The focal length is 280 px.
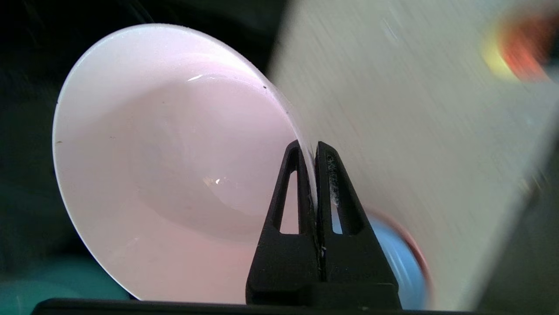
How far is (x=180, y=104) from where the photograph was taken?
0.179 meters

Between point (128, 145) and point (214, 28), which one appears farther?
point (214, 28)

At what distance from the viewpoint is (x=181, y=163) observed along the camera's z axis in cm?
18.8

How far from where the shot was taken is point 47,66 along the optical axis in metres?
0.226

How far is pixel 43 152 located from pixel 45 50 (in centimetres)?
8.3

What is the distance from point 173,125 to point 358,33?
0.605 feet

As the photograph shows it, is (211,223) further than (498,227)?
No

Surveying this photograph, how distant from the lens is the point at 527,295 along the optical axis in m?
0.348

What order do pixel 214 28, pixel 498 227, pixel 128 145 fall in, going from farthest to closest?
1. pixel 498 227
2. pixel 214 28
3. pixel 128 145

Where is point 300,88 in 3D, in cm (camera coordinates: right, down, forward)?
(1.7, -6.7, 26.0)

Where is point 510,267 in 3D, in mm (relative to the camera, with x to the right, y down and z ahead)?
(276, 127, 338)

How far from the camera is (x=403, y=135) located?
0.284 m

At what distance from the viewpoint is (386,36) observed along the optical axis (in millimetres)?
262

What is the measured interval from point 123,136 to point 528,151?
1.293ft

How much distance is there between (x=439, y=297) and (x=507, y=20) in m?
0.305

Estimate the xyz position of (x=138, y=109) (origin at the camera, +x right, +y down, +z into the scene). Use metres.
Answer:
(-0.089, -0.032, 0.175)

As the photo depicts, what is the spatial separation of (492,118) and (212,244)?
0.304m

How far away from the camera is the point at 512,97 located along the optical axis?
0.960 feet

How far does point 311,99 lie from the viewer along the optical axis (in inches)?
10.38

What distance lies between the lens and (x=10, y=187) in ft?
0.771

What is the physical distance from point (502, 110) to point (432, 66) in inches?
3.75

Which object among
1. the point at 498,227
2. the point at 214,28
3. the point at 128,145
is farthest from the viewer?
the point at 498,227
